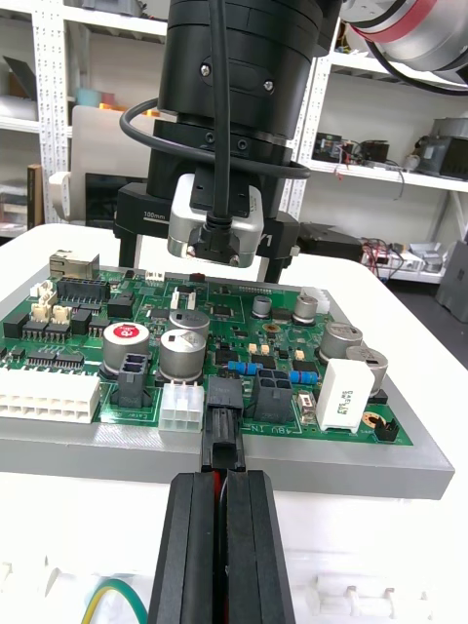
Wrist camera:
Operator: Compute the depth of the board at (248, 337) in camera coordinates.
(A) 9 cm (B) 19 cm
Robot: (B) 19 cm
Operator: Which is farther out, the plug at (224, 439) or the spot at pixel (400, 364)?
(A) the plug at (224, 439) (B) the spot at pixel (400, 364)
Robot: (B) the spot at pixel (400, 364)
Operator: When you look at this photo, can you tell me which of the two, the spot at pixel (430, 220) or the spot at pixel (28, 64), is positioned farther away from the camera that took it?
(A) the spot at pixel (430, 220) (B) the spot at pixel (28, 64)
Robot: (A) the spot at pixel (430, 220)
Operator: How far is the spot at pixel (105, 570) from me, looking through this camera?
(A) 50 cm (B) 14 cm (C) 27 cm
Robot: (B) 14 cm
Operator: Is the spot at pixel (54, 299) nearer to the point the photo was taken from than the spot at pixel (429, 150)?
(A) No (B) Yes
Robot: (B) Yes
